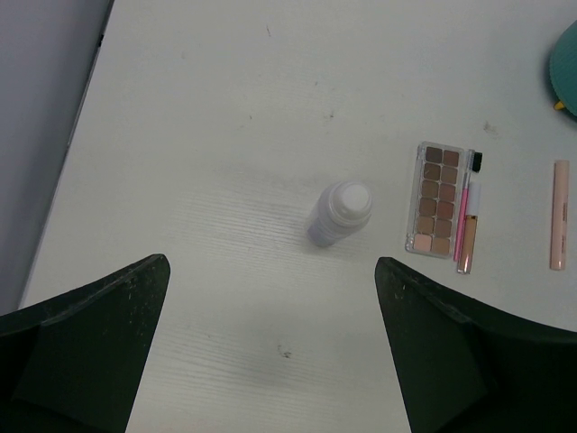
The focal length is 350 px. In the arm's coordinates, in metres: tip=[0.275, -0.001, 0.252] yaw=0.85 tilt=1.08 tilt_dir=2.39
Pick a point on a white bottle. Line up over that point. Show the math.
White bottle: pixel (341, 212)
Going straight down, the gripper lands at: (266, 279)
Offset right in the picture ≈ 0.050 m
Offset up in the picture ≈ 0.043 m
Picture right, in the arm's axes = (cos(yaw), sin(yaw)) = (cos(0.85), sin(0.85)) = (0.660, 0.751)
Picture up, in the arm's axes = (-sin(yaw), cos(yaw)) = (-0.751, 0.660)
Move = offset right × picture right + offset up × picture up = 0.050 × (0.660, 0.751) + 0.043 × (-0.751, 0.660) = (0.001, 0.066) m
New position = tip + move = (0.275, -0.001) + (0.001, 0.066) = (0.276, 0.065) m
Distance to move = √(0.001² + 0.066²) = 0.066 m
Lined up to begin with (within 0.02 m)? 0.066 ≥ 0.02, so no
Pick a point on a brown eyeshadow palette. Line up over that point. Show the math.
Brown eyeshadow palette: pixel (442, 167)
Going straight down, the gripper lands at: (266, 279)
Offset right in the picture ≈ 0.203 m
Offset up in the picture ≈ 0.130 m
Picture right, in the arm's axes = (cos(yaw), sin(yaw)) = (cos(0.85), sin(0.85)) = (0.660, 0.751)
Picture up, in the arm's axes = (-sin(yaw), cos(yaw)) = (-0.751, 0.660)
Move = offset right × picture right + offset up × picture up = 0.203 × (0.660, 0.751) + 0.130 × (-0.751, 0.660) = (0.036, 0.238) m
New position = tip + move = (0.275, -0.001) + (0.036, 0.238) = (0.311, 0.237) m
Distance to move = √(0.036² + 0.238²) = 0.241 m
Lined up to begin with (within 0.02 m)? 0.241 ≥ 0.02, so no
